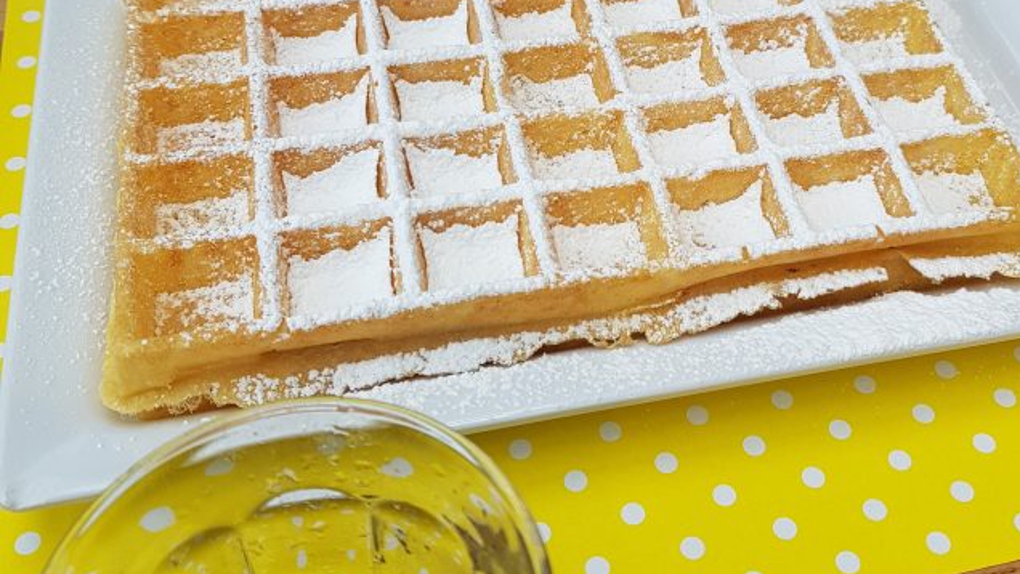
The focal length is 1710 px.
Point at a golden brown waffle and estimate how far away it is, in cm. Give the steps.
Position in the image: (538, 140)
Endpoints: (124, 186), (977, 95)
Size in pixels = √((977 − 124)² + (186 − 95)²) = 858 px
True size ≈ 16.5 cm
Depth = focal length × true size ÷ size in pixels = 1710 × 16.5 ÷ 858 = 32.9 cm
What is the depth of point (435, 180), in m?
0.32
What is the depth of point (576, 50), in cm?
34.5
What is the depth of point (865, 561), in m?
0.28
